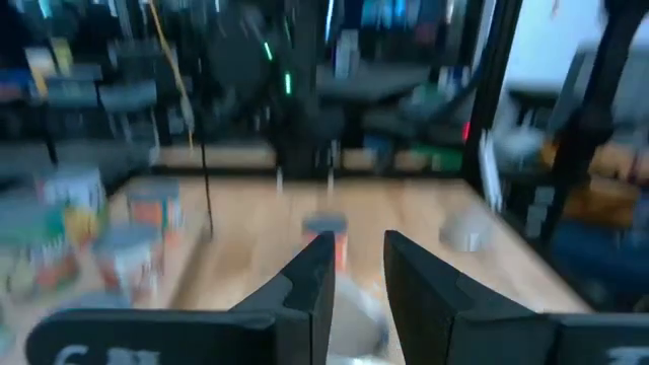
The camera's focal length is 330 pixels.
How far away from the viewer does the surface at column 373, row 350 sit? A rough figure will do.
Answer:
0.32 m
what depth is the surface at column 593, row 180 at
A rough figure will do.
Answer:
1.10 m
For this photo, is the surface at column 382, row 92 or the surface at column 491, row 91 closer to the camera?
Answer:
The surface at column 491, row 91
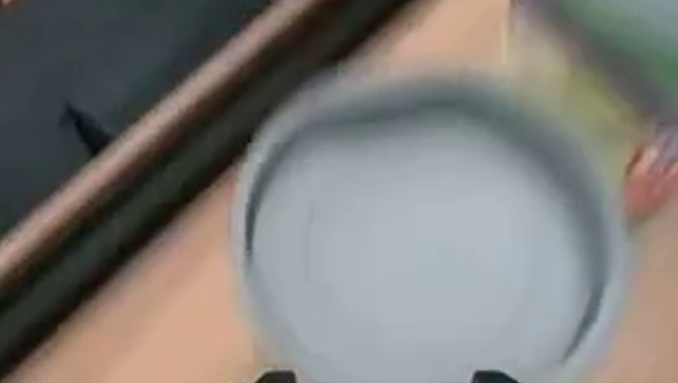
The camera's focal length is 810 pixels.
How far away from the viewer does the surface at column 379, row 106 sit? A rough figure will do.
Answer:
0.14 m
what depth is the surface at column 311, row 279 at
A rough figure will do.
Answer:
0.13 m
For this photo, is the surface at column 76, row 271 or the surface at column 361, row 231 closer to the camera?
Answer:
The surface at column 361, row 231
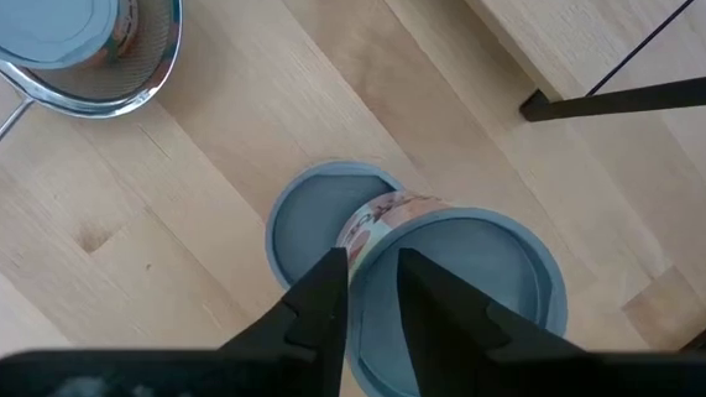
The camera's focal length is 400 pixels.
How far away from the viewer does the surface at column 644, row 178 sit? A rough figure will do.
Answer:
0.26 m
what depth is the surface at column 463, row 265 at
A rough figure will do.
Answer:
0.12 m
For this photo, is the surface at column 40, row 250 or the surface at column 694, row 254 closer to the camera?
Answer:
The surface at column 40, row 250
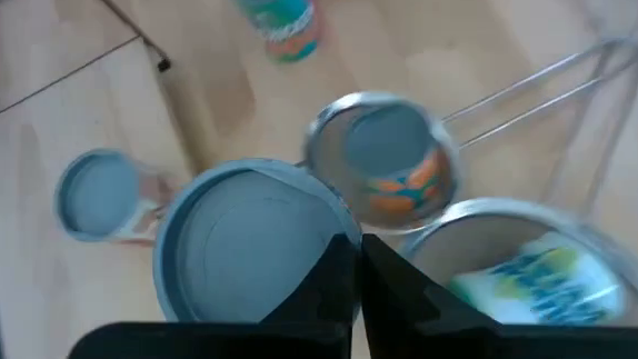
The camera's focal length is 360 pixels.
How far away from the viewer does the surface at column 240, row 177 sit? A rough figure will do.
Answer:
0.12 m
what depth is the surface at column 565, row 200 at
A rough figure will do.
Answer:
0.28 m
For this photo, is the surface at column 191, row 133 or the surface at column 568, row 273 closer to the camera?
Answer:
The surface at column 568, row 273
